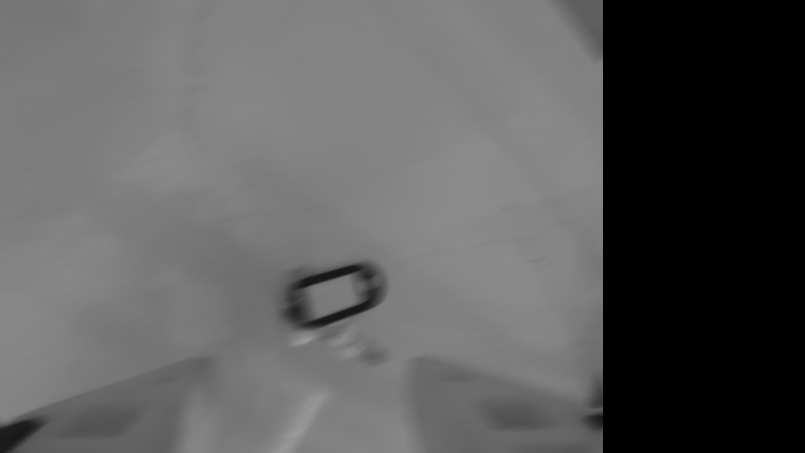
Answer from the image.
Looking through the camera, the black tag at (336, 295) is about eighteen centimetres away.
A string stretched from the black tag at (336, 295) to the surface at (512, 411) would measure eleven centimetres.
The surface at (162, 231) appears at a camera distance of sixteen centimetres.
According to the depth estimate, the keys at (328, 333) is eighteen centimetres from the camera.
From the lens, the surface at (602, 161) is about twenty-nine centimetres away.
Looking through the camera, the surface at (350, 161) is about twenty centimetres away.
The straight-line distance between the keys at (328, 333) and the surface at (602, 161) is twenty-six centimetres.
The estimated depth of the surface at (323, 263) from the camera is eighteen centimetres.
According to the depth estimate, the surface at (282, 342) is seventeen centimetres from the camera.
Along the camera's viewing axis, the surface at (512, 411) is seven centimetres out.
